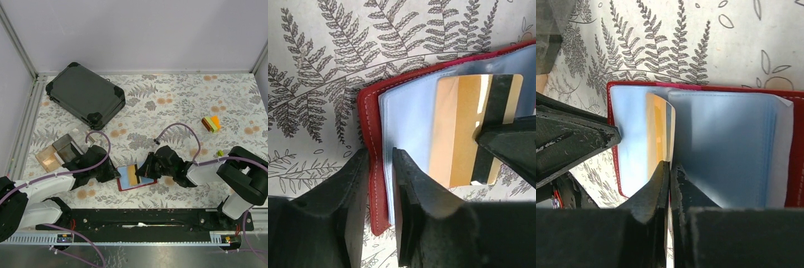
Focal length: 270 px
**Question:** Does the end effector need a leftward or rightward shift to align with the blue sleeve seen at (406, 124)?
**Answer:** Right

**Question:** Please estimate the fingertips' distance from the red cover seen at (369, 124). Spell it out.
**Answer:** Two centimetres

